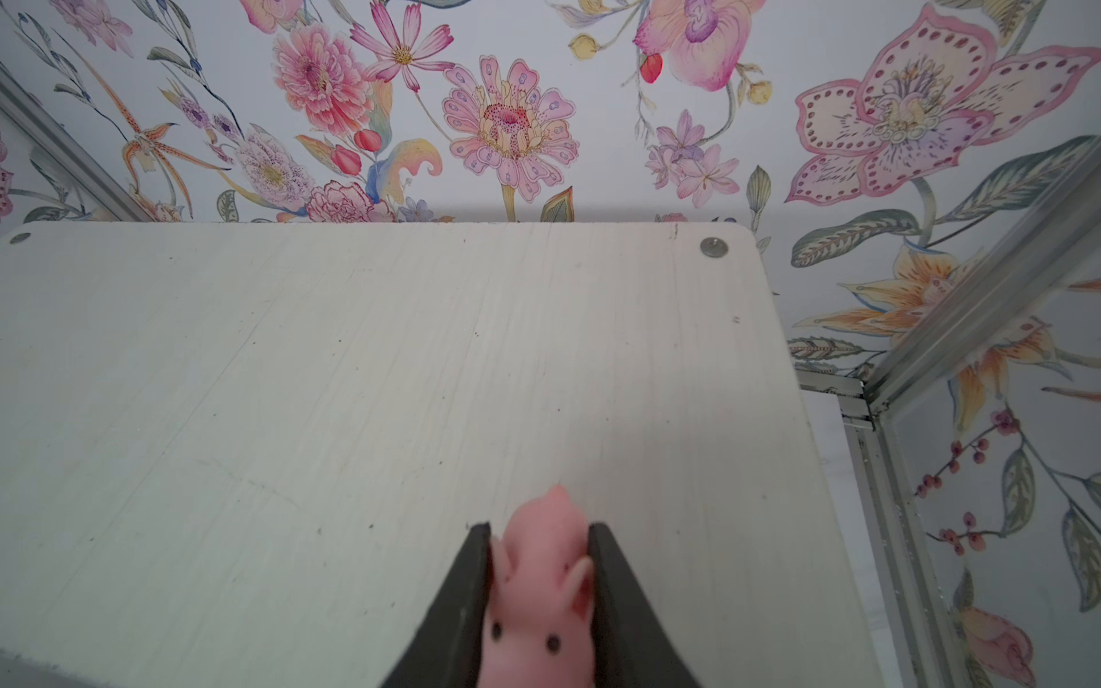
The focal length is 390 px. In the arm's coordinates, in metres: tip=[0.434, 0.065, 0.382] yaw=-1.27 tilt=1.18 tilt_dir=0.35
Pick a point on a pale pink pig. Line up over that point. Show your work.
Pale pink pig: at (539, 595)
Spot straight below the gripper: (532, 545)
Offset right in the image ≈ 0.004 m
Offset up in the image ≈ -0.012 m
Image right, in the arm's axes = (cos(yaw), sin(yaw)) = (cos(-1.27), sin(-1.27)) = (0.296, -0.955)
Image up, in the arm's axes = (-sin(yaw), cos(yaw)) = (0.955, 0.296)
Move = offset right · image right + offset up · image up = 0.004 · (0.296, -0.955) + (-0.012) · (0.955, 0.296) = (-0.010, -0.007) m
Target = tip + move = (0.434, 0.065) + (-0.010, -0.007) = (0.424, 0.058) m
Distance to move = √((-0.010)² + (-0.007)²) = 0.012 m
Lined up before the move (within 0.02 m)? 0.012 < 0.02, so yes
